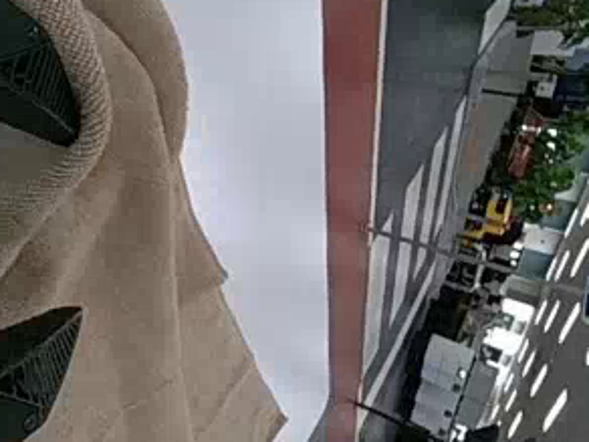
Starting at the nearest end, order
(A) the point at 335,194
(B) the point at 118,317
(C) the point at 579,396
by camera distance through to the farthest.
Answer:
(B) the point at 118,317 → (A) the point at 335,194 → (C) the point at 579,396

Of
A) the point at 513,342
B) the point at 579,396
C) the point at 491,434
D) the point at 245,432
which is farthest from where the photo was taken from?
the point at 513,342

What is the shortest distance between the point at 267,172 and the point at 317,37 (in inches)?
5.95

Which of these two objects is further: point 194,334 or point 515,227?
point 515,227

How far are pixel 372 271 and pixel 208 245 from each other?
4087mm

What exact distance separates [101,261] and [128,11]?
159mm

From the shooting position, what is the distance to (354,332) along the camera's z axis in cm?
440.3

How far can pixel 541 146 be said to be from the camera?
34.735ft

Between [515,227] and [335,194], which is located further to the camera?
[515,227]

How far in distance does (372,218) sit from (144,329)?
11.857 feet

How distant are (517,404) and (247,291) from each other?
1031.1 centimetres

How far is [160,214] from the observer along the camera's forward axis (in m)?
0.296

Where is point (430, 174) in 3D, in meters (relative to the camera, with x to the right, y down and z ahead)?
(1.598, -0.551, 5.431)

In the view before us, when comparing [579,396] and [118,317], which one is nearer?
[118,317]

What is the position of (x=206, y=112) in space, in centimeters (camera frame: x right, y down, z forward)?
(-7.0, -8.7, 34.3)

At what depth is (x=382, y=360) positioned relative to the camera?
6.221 m

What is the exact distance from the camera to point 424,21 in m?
3.594

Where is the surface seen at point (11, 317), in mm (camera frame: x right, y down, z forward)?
(-150, 52, 214)

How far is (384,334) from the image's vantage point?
5805mm

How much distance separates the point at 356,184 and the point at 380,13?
3.667ft

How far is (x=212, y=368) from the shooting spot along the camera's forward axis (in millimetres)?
453

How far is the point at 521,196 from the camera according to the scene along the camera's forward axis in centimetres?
1005.0

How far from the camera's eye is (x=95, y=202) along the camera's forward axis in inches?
10.42
